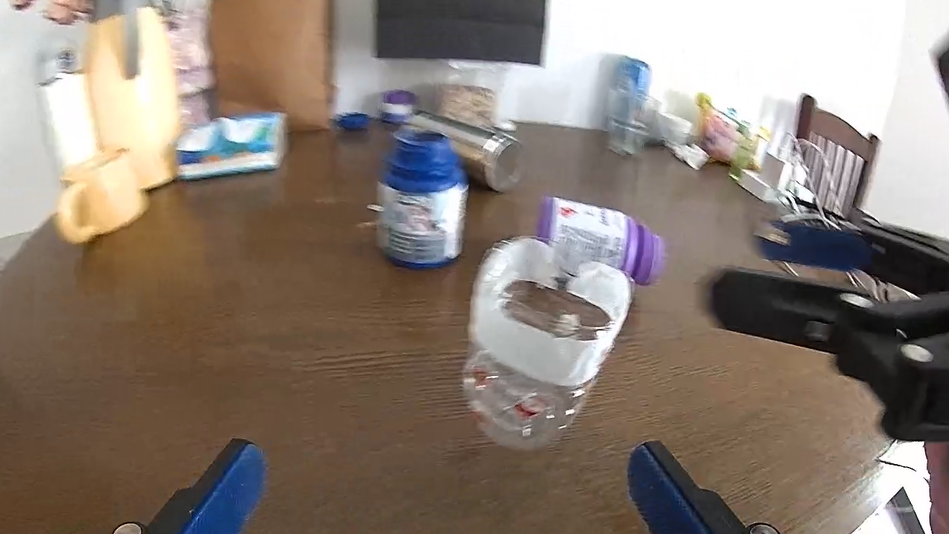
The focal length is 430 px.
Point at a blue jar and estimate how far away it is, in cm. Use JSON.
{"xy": [422, 190], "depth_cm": 29.3}
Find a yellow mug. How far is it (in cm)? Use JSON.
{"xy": [104, 196], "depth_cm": 34.4}
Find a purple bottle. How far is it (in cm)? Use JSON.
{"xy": [581, 231], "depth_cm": 29.3}
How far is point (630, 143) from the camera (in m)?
0.634
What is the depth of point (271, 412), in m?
0.225
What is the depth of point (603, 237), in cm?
29.0
